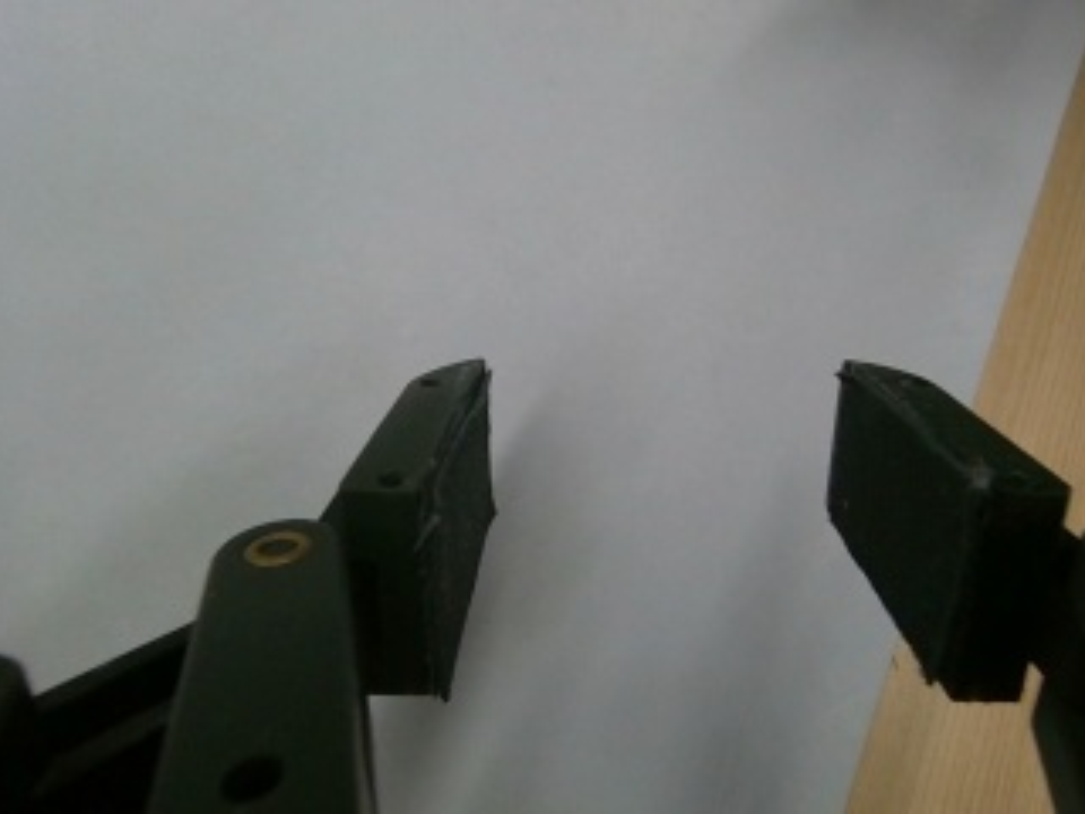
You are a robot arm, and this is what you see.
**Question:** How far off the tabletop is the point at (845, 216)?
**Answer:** 0 millimeters

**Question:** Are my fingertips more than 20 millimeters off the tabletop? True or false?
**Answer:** true

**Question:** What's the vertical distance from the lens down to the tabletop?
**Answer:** 138 millimeters

